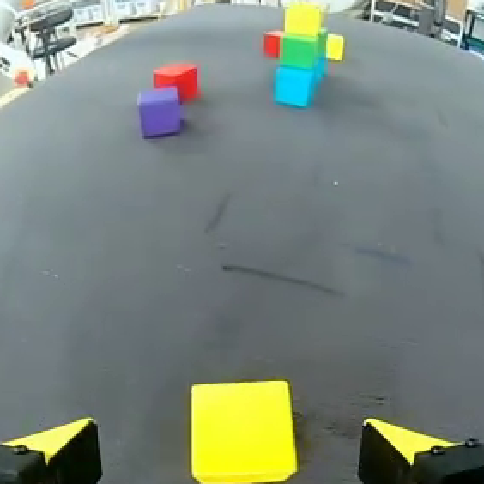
How much distance separates the camera from the purple cube at pixel (160, 108)? Roughly is fine. Spell it out. Answer: nine inches
How about the yellow cube at pixel (241, 421), does it exceed 1.9 inches across? Answer: no
